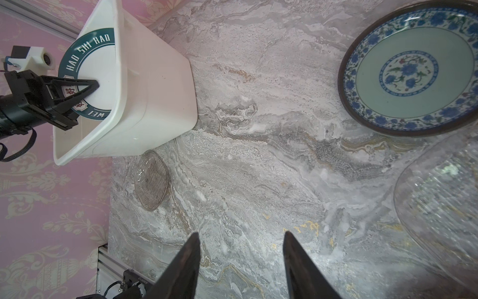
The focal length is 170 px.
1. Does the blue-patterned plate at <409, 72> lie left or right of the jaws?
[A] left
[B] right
B
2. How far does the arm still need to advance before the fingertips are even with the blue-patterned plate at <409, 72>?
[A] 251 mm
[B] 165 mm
B
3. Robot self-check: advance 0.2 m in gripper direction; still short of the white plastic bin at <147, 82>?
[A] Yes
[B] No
A
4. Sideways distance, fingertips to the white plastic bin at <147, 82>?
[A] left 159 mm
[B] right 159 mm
A
